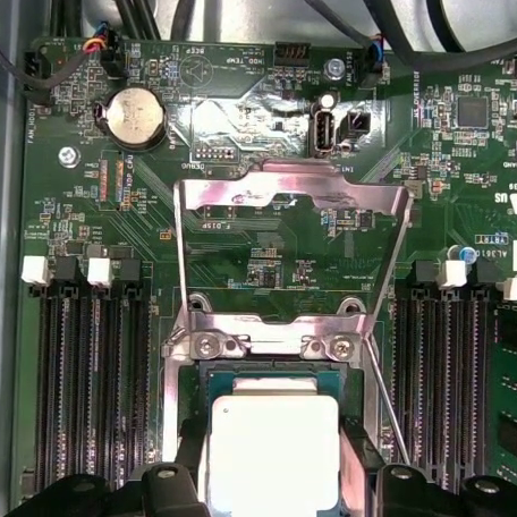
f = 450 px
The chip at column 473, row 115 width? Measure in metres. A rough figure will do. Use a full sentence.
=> Width-wise, the chip at column 473, row 115 comes in at 0.01 metres.
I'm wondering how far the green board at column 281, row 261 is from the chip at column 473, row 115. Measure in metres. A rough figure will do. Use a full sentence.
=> The green board at column 281, row 261 lies at a distance from the chip at column 473, row 115 of about 0.09 metres.
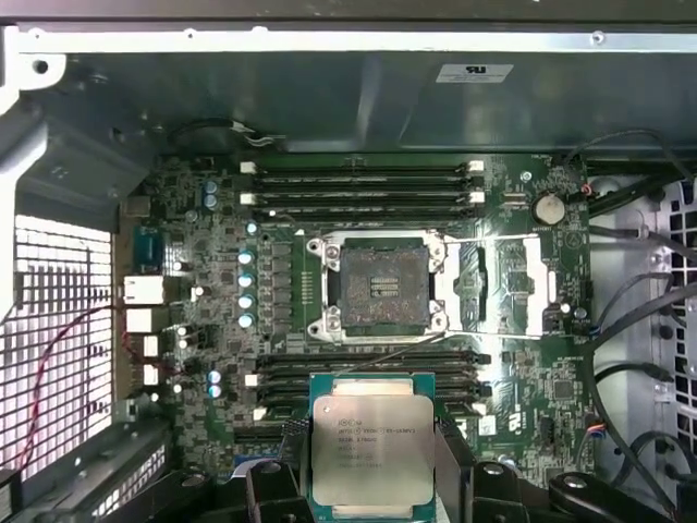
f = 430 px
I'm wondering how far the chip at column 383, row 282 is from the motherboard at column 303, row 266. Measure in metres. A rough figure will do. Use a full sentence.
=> The chip at column 383, row 282 lies at a distance from the motherboard at column 303, row 266 of about 0.05 metres.
